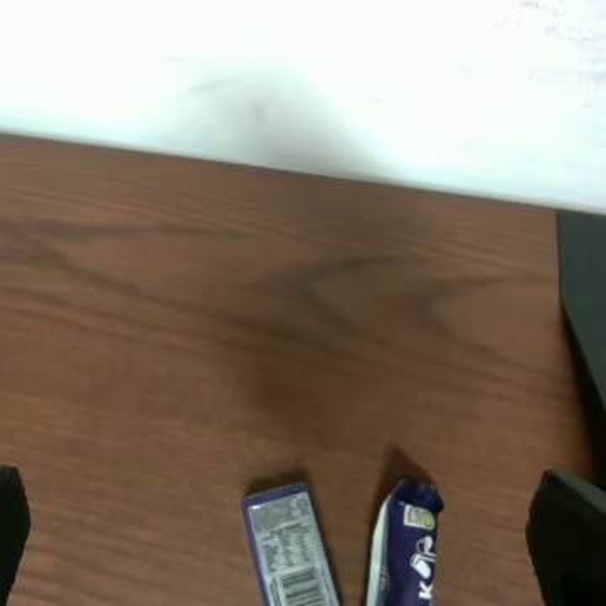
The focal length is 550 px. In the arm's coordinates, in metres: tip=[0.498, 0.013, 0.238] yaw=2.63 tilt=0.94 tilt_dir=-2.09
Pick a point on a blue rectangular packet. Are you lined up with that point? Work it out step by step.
Blue rectangular packet: pixel (406, 527)
Spot straight below the gripper: (264, 557)
Error right in the image ~ 0.077 m
Error up in the image ~ 0.016 m
Image right, in the arm's axes = (cos(yaw), sin(yaw)) = (cos(2.63), sin(2.63)) = (-0.872, 0.490)
Image up, in the arm's axes = (-sin(yaw), cos(yaw)) = (-0.490, -0.872)
Move = error right * image right + error up * image up = 0.077 * (-0.872, 0.490) + 0.016 * (-0.490, -0.872) = (-0.075, 0.024) m
New position = tip + move = (0.498, 0.013) + (-0.075, 0.024) = (0.423, 0.037) m
Distance to move = sqrt((-0.075)**2 + 0.024**2) = 0.079 m
Lined up (within 0.02 m)? 0.079 >= 0.02, so no
